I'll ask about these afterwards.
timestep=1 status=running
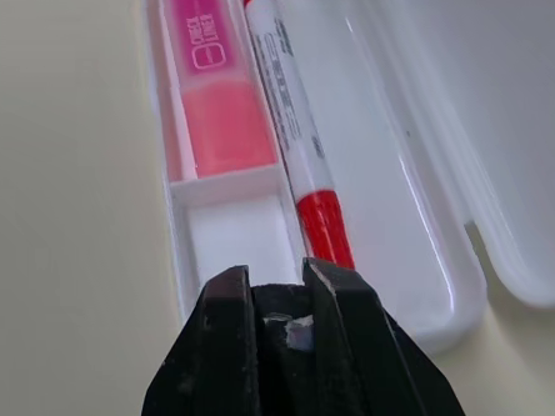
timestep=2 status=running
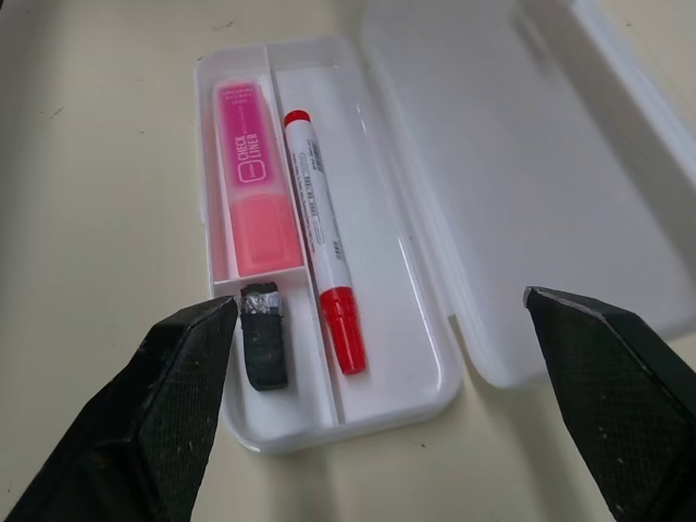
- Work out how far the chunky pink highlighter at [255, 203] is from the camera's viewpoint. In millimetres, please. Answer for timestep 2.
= 183
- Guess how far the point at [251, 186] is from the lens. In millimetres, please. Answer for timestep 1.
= 163
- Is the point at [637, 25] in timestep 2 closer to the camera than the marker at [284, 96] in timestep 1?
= no
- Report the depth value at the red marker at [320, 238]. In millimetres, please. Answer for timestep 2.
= 181
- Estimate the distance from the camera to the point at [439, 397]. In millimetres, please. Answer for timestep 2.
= 163
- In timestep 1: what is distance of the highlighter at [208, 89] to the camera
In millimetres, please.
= 174
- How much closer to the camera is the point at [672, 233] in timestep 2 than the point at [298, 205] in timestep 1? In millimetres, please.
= 66
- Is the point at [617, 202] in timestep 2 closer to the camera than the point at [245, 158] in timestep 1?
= yes
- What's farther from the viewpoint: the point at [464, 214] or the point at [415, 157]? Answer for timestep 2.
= point at [415, 157]
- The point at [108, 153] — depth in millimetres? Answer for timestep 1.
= 178
